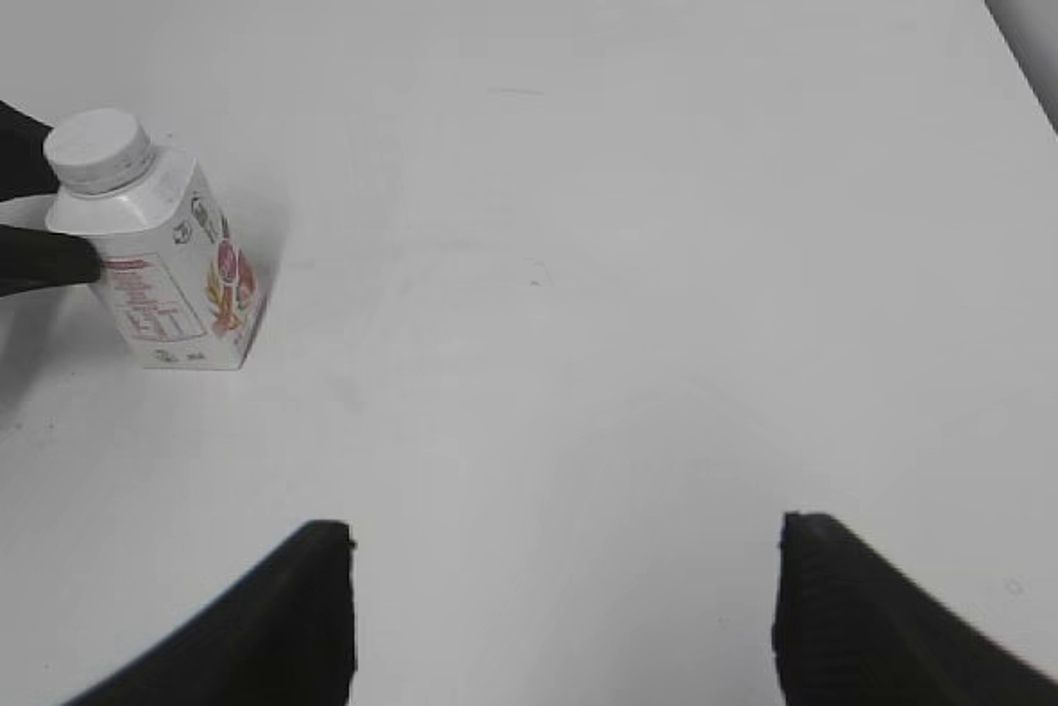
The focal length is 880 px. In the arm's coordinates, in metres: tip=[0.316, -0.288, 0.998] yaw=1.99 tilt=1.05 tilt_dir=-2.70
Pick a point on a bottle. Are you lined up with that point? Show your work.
Bottle: pixel (176, 269)
Going straight down, the gripper lands: below the picture
Error right in the picture ≈ -0.178 m
Error up in the picture ≈ 0.232 m
Picture right, in the arm's axes = (cos(yaw), sin(yaw)) = (cos(1.99), sin(1.99)) = (-0.407, 0.913)
Picture up, in the arm's axes = (-sin(yaw), cos(yaw)) = (-0.913, -0.407)
Move = error right × picture right + error up × picture up = -0.178 × (-0.407, 0.913) + 0.232 × (-0.913, -0.407) = (-0.139, -0.257) m
New position = tip + move = (0.316, -0.288) + (-0.139, -0.257) = (0.177, -0.545) m
Distance to move = √((-0.139)² + (-0.257)²) = 0.292 m
Lined up (within 0.02 m)? 0.292 ≥ 0.02, so no
